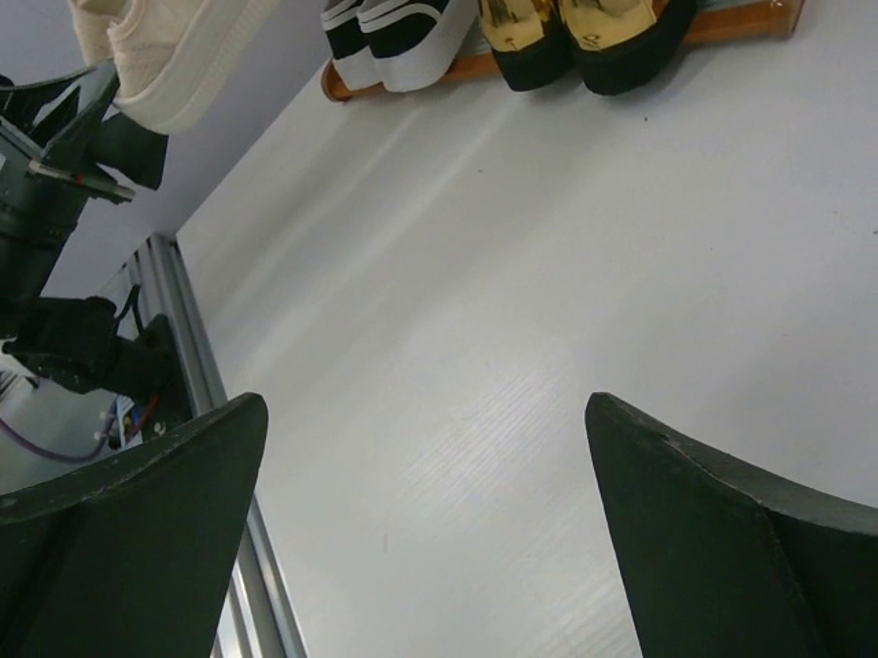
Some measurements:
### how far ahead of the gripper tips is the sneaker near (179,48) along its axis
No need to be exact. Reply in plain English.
Along the gripper's pointing direction, the sneaker near (179,48) lies ahead of the fingertips by 30 centimeters.

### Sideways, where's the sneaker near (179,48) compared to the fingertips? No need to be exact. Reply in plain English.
The lateral shift required before the jaws line up with the sneaker near (179,48) is 17 centimeters left.

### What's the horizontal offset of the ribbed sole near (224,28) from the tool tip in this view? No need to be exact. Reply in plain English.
The horizontal offset in the image from the tool tip to the ribbed sole near (224,28) is 15 centimeters left.

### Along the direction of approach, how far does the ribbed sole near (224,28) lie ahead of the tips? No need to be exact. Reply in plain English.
The fingertips would come level with the ribbed sole near (224,28) after a forward move of 32 centimeters.

